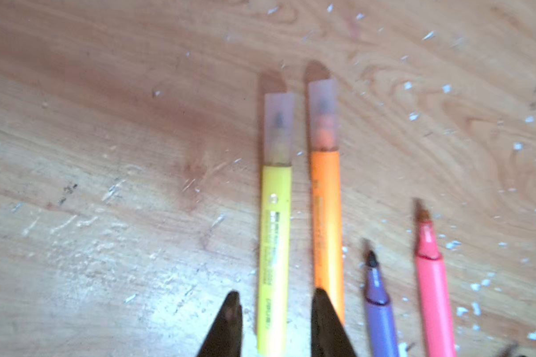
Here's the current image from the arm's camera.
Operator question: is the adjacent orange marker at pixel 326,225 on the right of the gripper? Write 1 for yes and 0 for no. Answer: 1
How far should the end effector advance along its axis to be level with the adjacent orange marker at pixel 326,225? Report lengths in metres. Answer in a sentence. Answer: Along where the gripper points, the separation between its tips and the adjacent orange marker at pixel 326,225 is 0.062 m.
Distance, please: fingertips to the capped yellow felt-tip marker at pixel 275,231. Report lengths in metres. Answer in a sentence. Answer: From the end effector fingertips to the capped yellow felt-tip marker at pixel 275,231 it is 0.063 m.
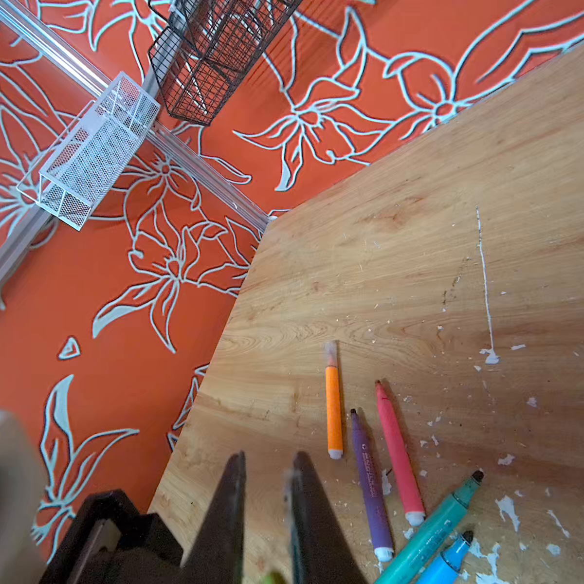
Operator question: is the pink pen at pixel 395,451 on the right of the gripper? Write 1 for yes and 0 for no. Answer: 1
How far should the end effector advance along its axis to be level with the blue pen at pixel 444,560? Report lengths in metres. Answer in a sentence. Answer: Along where the gripper points, the separation between its tips and the blue pen at pixel 444,560 is 0.058 m.
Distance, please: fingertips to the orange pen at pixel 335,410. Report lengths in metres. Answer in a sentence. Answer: From the end effector fingertips to the orange pen at pixel 335,410 it is 0.300 m.
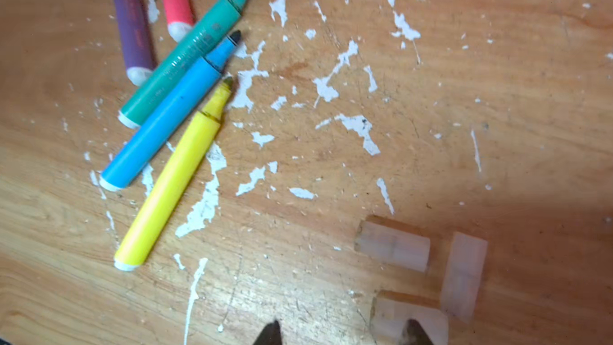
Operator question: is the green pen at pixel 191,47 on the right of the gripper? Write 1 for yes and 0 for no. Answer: 0
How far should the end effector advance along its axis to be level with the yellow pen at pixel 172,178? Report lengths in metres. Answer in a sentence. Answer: Along where the gripper points, the separation between its tips and the yellow pen at pixel 172,178 is 0.096 m.
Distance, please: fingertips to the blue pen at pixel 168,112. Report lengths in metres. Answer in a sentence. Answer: From the end effector fingertips to the blue pen at pixel 168,112 it is 0.161 m.
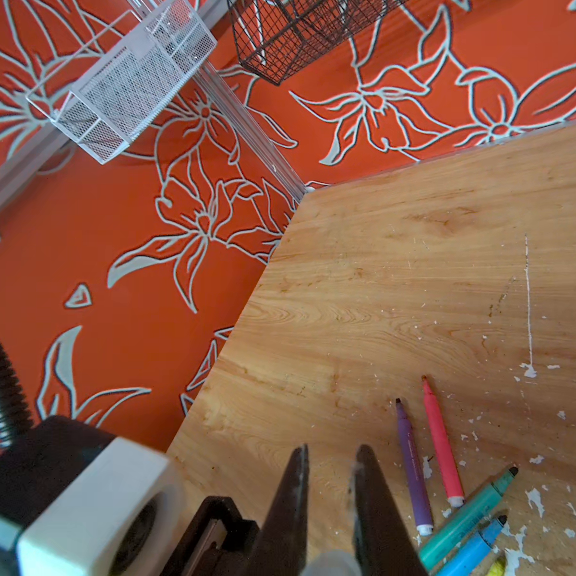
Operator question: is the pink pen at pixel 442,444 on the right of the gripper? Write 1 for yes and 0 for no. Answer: 1
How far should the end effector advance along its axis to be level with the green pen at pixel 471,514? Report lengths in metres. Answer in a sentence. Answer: Along where the gripper points, the separation between its tips and the green pen at pixel 471,514 is 0.102 m.
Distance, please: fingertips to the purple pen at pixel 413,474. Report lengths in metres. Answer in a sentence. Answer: From the end effector fingertips to the purple pen at pixel 413,474 it is 0.284 m.
